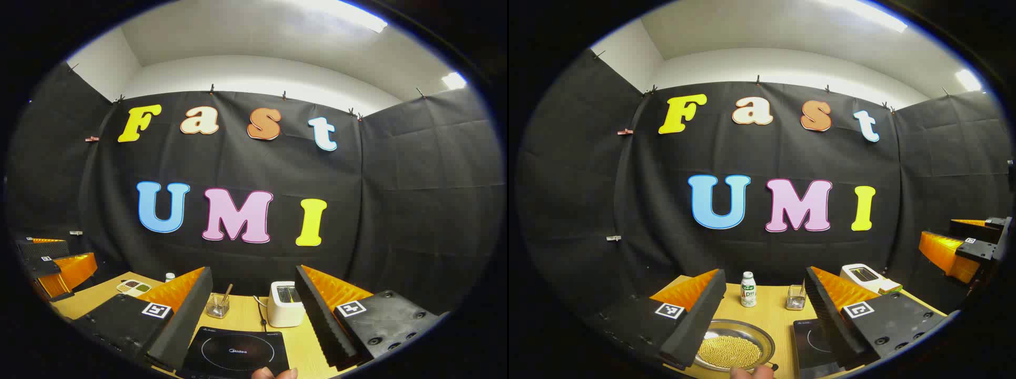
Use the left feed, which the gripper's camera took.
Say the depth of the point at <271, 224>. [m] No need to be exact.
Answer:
Close to 0.93 m.
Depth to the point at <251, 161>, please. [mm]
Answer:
Close to 971 mm.
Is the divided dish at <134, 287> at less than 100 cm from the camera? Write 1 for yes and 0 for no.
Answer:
1
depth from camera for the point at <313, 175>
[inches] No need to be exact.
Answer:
39 in, roughly.
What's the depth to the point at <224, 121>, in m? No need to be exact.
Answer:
It's roughly 1.00 m from the lens.
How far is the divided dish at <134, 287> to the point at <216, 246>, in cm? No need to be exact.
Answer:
Approximately 54 cm.
